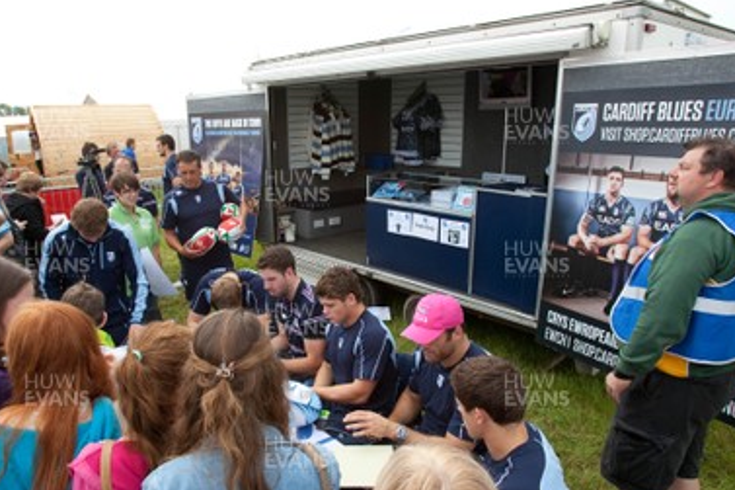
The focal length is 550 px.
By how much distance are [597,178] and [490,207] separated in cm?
108

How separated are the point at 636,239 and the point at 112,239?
11.6 ft

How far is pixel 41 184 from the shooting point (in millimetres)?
5940

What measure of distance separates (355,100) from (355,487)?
7.24 meters

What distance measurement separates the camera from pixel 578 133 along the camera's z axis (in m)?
4.11

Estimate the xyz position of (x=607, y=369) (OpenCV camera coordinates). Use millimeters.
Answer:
(1716, 913, 4156)

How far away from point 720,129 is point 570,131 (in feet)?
3.12

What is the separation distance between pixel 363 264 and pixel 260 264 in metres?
3.11

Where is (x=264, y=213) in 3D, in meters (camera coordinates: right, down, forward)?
(-1.41, -0.41, 7.36)

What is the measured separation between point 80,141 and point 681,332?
66.6 ft

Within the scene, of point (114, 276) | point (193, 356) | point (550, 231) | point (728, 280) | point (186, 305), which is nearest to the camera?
point (193, 356)

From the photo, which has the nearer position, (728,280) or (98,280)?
(728,280)

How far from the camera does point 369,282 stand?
6.45 metres

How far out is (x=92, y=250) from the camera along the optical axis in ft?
11.8

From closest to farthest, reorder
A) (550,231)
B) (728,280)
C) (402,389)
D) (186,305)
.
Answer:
(728,280), (402,389), (550,231), (186,305)

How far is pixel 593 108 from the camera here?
3.99 metres

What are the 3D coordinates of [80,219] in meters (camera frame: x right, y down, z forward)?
(-1.90, -0.17, 3.49)

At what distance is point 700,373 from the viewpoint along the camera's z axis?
7.74 feet

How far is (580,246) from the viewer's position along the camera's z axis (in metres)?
4.18

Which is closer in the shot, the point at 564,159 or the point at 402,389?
the point at 402,389

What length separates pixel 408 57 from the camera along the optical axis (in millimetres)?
4964

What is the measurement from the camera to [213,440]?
3.80ft

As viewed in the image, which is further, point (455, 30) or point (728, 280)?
point (455, 30)
